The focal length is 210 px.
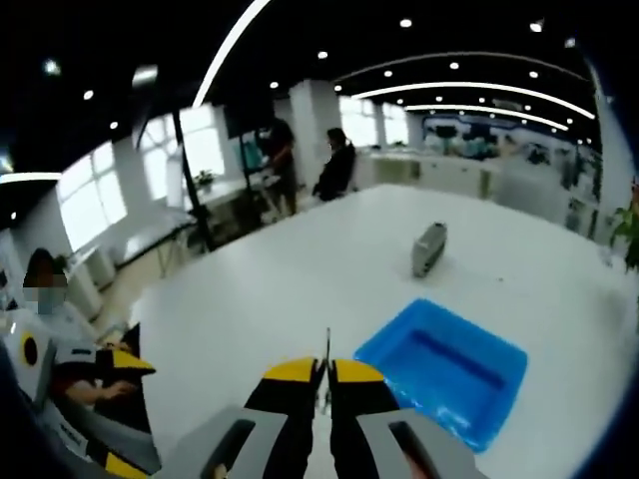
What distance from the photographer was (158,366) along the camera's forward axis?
23.8 centimetres

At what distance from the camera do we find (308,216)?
746 millimetres

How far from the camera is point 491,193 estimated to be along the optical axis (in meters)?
2.180

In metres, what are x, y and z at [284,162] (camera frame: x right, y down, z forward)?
(-0.437, -1.049, 2.221)

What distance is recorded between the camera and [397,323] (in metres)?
0.227

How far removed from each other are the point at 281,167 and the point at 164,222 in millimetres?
1901

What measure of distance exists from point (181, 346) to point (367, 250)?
43.2 centimetres

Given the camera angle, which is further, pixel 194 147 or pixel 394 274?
pixel 194 147

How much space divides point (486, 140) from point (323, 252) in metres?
5.303

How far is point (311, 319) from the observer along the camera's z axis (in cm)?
31.8

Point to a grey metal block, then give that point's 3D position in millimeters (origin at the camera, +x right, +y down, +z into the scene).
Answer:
(429, 249), at (186, -7, 334)

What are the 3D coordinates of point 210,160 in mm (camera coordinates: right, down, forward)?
(-2250, -1885, 3505)

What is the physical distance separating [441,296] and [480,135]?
17.585 feet

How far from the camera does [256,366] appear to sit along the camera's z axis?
0.249 meters

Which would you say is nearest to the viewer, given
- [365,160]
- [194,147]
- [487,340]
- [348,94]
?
[487,340]

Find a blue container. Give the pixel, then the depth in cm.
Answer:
[443, 368], 19.7 cm

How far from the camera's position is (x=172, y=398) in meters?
0.190

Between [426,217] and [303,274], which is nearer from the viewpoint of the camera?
[303,274]

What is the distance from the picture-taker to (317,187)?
6.264 feet
